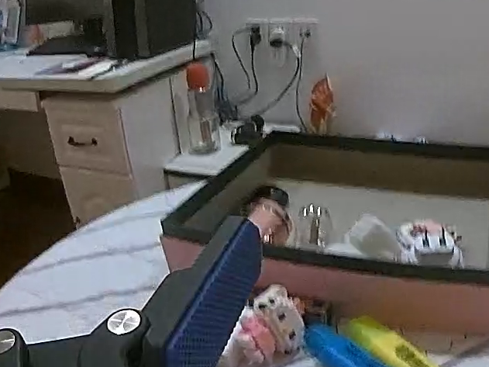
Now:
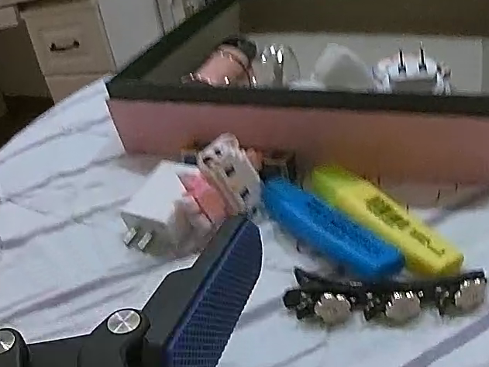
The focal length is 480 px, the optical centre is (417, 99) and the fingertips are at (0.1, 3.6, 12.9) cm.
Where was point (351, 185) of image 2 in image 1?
[383, 336]
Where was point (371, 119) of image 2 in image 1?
[398, 283]
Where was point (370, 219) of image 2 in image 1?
[398, 363]
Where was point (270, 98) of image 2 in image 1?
[313, 259]
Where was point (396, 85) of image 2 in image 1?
[420, 257]
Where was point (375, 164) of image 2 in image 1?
[400, 317]
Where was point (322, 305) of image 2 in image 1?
out of view
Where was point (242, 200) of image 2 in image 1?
[290, 341]
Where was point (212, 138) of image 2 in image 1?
[264, 287]
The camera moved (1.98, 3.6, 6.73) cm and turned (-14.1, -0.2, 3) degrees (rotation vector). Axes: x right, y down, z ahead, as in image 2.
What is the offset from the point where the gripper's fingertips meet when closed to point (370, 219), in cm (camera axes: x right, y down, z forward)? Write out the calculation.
In image 1: (398, 363)
Lens distortion: large, but it has little effect on this depth
Without the rotation = (398, 363) rotated by (14.1, 0.2, -3) degrees = (411, 226)
Shift in x = 411 - 370 = 41 px
Pixels from centre = 411 - 417 = -6 px
Depth = (focal length * move right - pixels from centre * move ahead) / shift = (480 * 1.98 - (-6) * 6.73) / 41 = (950.4 - (-40.38)) / 41 = 990.78 / 41 = 24.2 cm
Right of the camera ≈ -2.5 cm
Down from the camera ≈ 6.2 cm
From the fingertips = (right, down, depth) - fingertips = (-2.5, 6.2, 24.2) - (0.1, 3.6, 12.9) = (-2.6, 2.6, 11.3) cm
Would closing now pinch that exact spot? no
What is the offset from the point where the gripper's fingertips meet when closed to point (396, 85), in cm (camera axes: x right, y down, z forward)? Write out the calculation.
In image 1: (420, 257)
Lens distortion: too large to triangulate
Estimated depth ≈ 28.1 cm
Right of the camera = (x - centre x) * depth / focal length = (396 - 417) * 28.1 / 480 = -1.2 cm
Down from the camera = (y - centre y) * depth / focal length = (85 - 99) * 28.1 / 480 = -0.8 cm
From the fingertips = (right, down, depth) - fingertips = (-1.2, -0.8, 28.1) - (0.1, 3.6, 12.9) = (-1.3, -4.4, 15.2) cm
Would closing now pinch that exact spot? no
